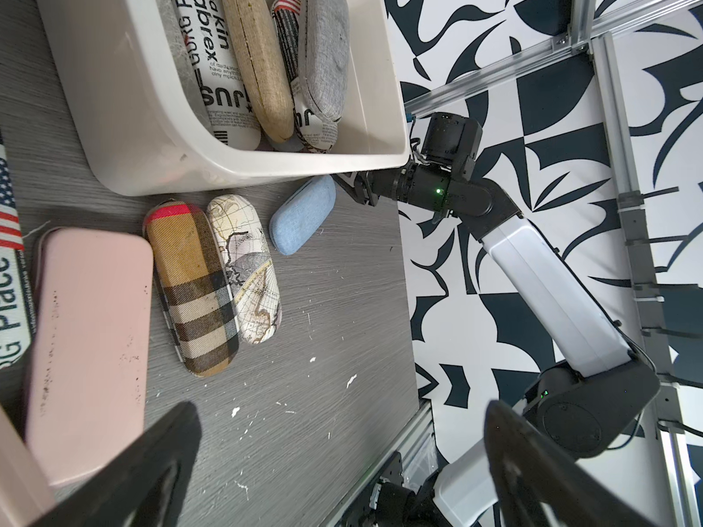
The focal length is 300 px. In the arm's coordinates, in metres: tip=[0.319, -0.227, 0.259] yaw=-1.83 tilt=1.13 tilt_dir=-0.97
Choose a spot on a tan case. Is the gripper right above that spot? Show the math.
Tan case: at (6, 495)
Where the gripper would land: (98, 378)
Gap right in the picture ≈ -0.037 m
Gap up in the picture ≈ -0.050 m
Picture right, in the arm's axes = (cos(yaw), sin(yaw)) = (cos(-1.83), sin(-1.83)) = (-0.256, -0.967)
Picture up, in the arm's axes = (-sin(yaw), cos(yaw)) = (0.967, -0.256)
Move = gap right × picture right + gap up × picture up = -0.037 × (-0.256, -0.967) + (-0.050) × (0.967, -0.256) = (-0.039, 0.049) m
Goal = tip + move = (0.319, -0.227) + (-0.039, 0.049) = (0.280, -0.178) m
Distance to move = √((-0.039)² + 0.049²) = 0.063 m
Lined up (within 0.02 m)? 0.063 ≥ 0.02, so no
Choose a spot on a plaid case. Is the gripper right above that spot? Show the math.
Plaid case: at (177, 231)
Where the gripper would land: (98, 378)
Gap right in the picture ≈ 0.033 m
Gap up in the picture ≈ 0.111 m
Picture right, in the arm's axes = (cos(yaw), sin(yaw)) = (cos(-1.83), sin(-1.83)) = (-0.256, -0.967)
Picture up, in the arm's axes = (-sin(yaw), cos(yaw)) = (0.967, -0.256)
Move = gap right × picture right + gap up × picture up = 0.033 × (-0.256, -0.967) + 0.111 × (0.967, -0.256) = (0.099, -0.060) m
Goal = tip + move = (0.319, -0.227) + (0.099, -0.060) = (0.418, -0.287) m
Distance to move = √(0.099² + (-0.060)²) = 0.116 m
Lined up (within 0.02 m)? 0.116 ≥ 0.02, so no
